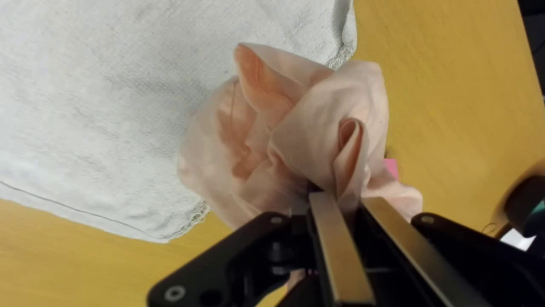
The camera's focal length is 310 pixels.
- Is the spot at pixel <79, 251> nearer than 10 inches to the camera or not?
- no
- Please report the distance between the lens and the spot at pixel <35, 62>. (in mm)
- roughly 261 millimetres
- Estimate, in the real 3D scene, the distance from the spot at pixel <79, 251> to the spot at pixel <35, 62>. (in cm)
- roughly 22.7 centimetres
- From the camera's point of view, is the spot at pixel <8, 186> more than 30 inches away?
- no
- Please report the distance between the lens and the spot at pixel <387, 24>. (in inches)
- roughly 15.2 inches
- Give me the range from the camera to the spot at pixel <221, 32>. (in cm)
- roughly 30.9 centimetres
